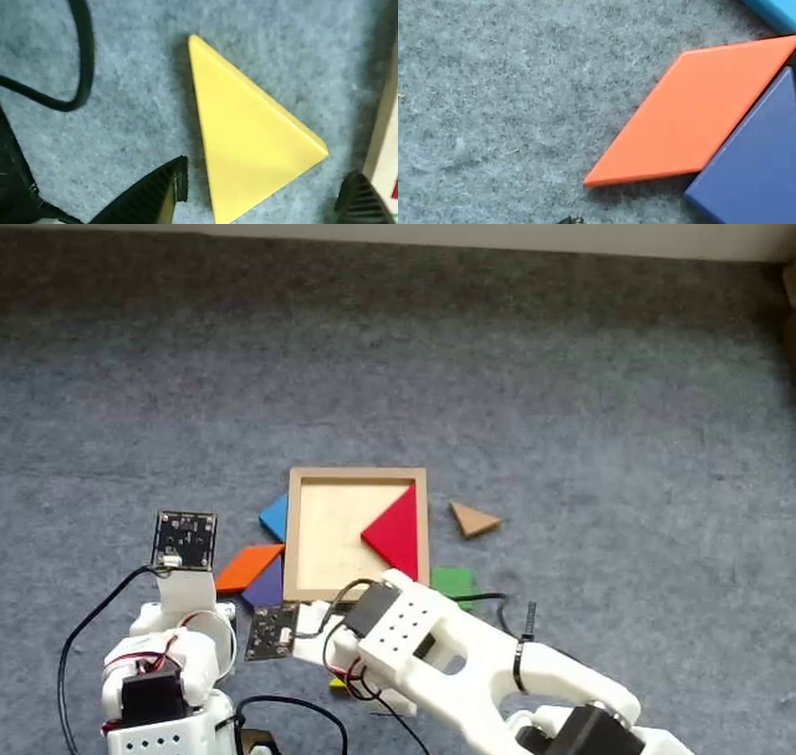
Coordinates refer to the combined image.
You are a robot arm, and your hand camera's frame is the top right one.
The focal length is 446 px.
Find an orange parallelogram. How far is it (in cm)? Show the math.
Pixel: (698, 116)
Edge pixels: (656, 83), (726, 137)
Apparent size = √((726 − 656)² + (137 − 83)²) = 88 px
Actual size ≈ 2.5 cm
Depth = focal length × actual size / apparent size = 446 × 2.5 / 88 = 12.7 cm
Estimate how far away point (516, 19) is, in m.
0.145
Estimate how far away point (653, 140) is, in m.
0.127
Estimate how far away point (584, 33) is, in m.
0.142
